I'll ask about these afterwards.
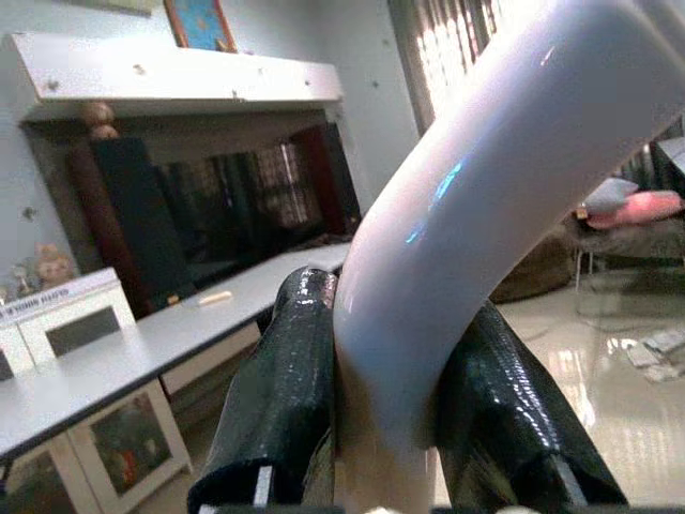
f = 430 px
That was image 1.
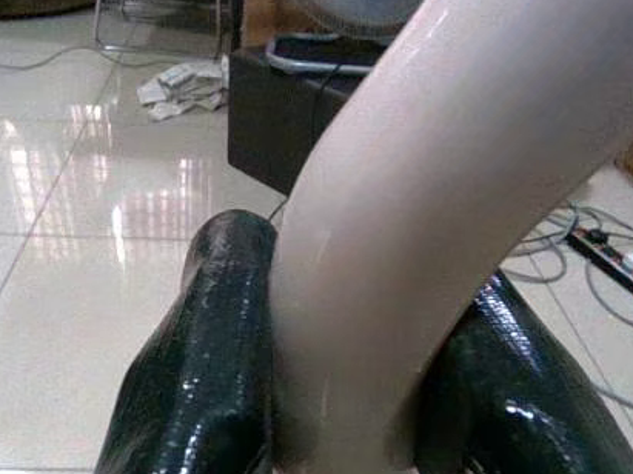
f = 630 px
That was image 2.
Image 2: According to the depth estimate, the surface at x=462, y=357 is 2.5 inches from the camera.
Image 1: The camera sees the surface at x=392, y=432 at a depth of 2.8 inches.
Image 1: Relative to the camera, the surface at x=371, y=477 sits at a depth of 2.9 inches.
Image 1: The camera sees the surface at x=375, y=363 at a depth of 2.6 inches.
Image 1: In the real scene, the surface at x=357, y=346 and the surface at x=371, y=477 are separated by 1.0 inches, point to point.
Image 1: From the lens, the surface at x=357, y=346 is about 2.7 inches away.
